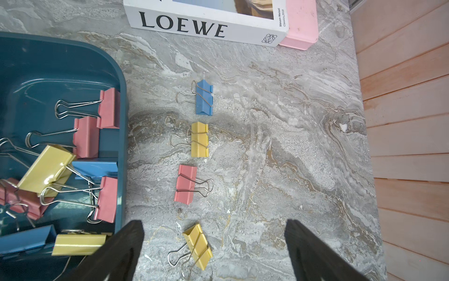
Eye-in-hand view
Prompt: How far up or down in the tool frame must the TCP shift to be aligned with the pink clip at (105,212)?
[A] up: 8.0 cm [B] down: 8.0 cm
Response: B

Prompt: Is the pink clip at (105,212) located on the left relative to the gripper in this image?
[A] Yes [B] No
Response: A

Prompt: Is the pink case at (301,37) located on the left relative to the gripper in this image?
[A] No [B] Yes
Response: A

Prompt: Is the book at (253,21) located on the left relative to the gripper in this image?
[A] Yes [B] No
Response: B

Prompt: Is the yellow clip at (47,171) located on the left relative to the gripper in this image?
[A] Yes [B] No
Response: A

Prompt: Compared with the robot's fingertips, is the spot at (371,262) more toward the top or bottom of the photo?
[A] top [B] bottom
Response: B

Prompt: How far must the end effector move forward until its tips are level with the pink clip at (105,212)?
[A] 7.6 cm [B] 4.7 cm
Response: A

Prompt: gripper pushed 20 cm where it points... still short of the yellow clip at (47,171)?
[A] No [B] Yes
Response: A

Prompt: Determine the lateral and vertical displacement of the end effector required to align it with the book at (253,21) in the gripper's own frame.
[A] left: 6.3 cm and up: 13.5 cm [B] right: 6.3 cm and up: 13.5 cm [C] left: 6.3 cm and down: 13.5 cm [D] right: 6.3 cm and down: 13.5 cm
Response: B

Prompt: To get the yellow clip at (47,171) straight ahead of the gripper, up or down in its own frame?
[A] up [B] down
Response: B

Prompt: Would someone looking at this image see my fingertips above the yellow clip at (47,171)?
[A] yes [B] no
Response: B

